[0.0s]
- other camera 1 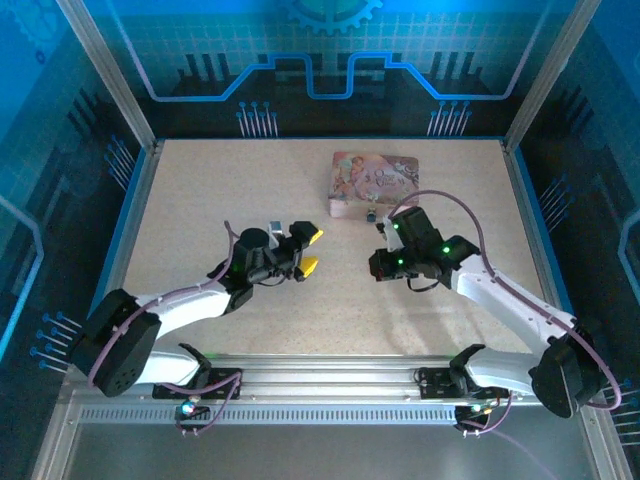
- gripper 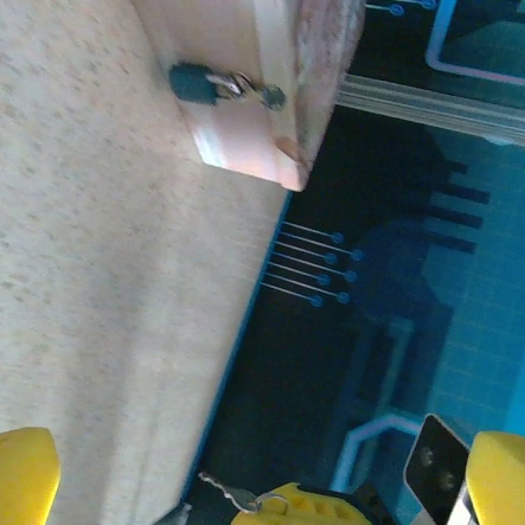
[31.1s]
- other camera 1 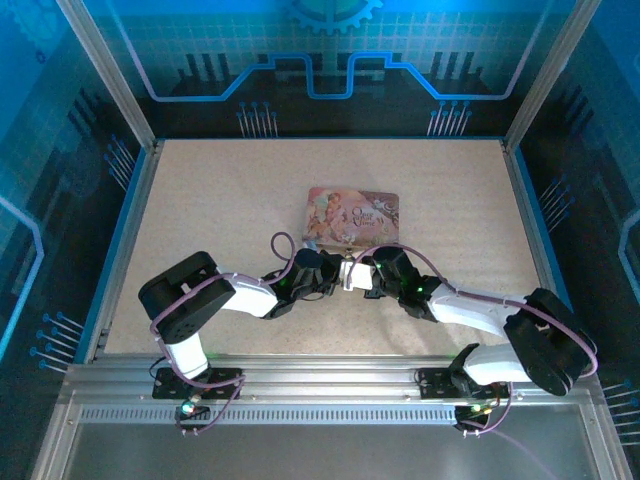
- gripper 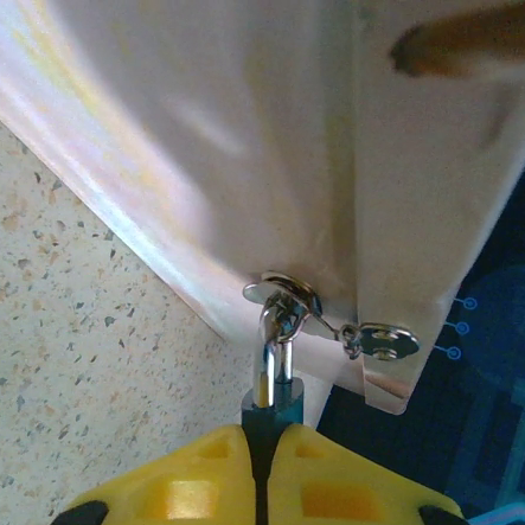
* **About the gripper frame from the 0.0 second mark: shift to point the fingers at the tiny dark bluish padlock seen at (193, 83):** left by 0.041 m / up by 0.055 m
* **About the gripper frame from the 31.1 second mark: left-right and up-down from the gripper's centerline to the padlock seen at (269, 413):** right by 0.002 m / up by 0.011 m
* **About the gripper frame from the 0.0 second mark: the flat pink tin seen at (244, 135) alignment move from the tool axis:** left by 0.013 m / up by 0.020 m
